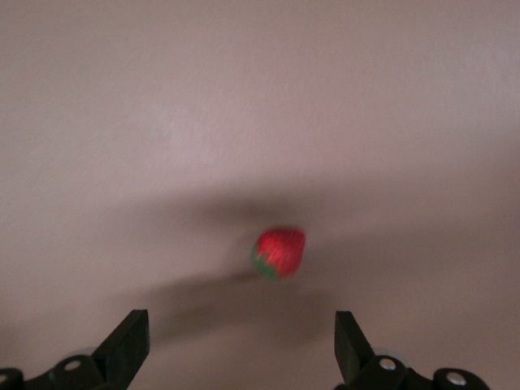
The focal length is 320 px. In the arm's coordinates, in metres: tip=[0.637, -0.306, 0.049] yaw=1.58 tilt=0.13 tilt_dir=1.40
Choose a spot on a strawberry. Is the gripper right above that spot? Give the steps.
Strawberry: at (277, 253)
Where the gripper would land: (237, 280)
Error right in the image ≈ 0.024 m
Error up in the image ≈ 0.024 m
Image right, in the arm's axes = (cos(yaw), sin(yaw)) = (cos(1.58), sin(1.58)) = (-0.009, 1.000)
Image up, in the arm's axes = (-sin(yaw), cos(yaw)) = (-1.000, -0.009)
Move = error right × image right + error up × image up = 0.024 × (-0.009, 1.000) + 0.024 × (-1.000, -0.009) = (-0.024, 0.024) m
New position = tip + move = (0.637, -0.306) + (-0.024, 0.024) = (0.613, -0.282) m
Length of the move = √((-0.024)² + 0.024²) = 0.034 m
Lined up (within 0.02 m)? 0.034 ≥ 0.02, so no
